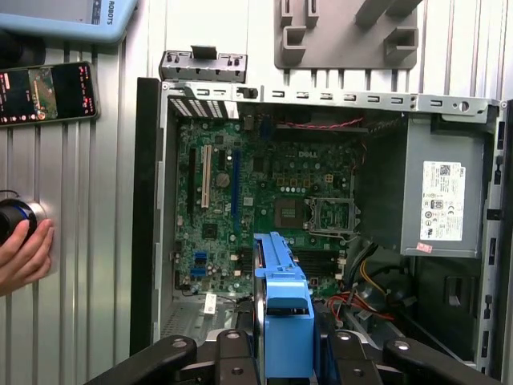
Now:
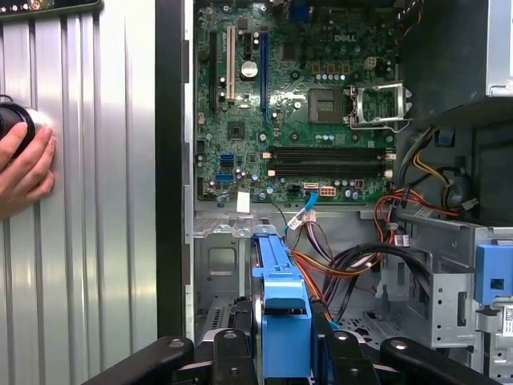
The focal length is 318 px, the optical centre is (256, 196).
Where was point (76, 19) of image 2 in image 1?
[76, 126]
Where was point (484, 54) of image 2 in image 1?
[401, 220]
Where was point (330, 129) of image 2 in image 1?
[291, 233]
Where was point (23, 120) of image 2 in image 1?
[26, 217]
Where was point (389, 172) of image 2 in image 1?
[339, 276]
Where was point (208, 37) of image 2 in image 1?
[188, 150]
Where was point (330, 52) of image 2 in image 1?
[294, 167]
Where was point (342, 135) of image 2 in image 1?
[302, 238]
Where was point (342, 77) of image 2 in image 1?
[303, 190]
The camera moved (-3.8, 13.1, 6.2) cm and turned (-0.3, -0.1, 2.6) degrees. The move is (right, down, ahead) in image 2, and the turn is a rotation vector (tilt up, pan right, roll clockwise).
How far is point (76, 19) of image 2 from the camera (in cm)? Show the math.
In image 1: (76, 126)
Lens distortion: small
Without the rotation = (76, 126) rotated by (0.3, 0.1, -2.6) degrees = (74, 133)
Parallax in y = 133 - 19 = 114 px
Pixels from centre = 133 - 196 = -63 px
Depth = (focal length × move down - pixels from centre × move ahead) / parallax = (318 × 13.1 - (-63) × 6.2) / 114 = (4165.8 - (-390.6)) / 114 = 4556.4 / 114 = 40.0 cm
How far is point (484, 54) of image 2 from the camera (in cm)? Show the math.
In image 1: (401, 220)
Lens distortion: small
Without the rotation = (401, 220) rotated by (0.3, 0.1, -2.6) degrees = (403, 212)
Parallax in y = 212 - 54 = 158 px
Pixels from centre = 212 - 196 = 16 px
Depth = (focal length × move down - pixels from centre × move ahead) / parallax = (318 × 13.1 - 16 × 6.2) / 158 = (4165.8 - 99.2) / 158 = 4066.6 / 158 = 25.7 cm
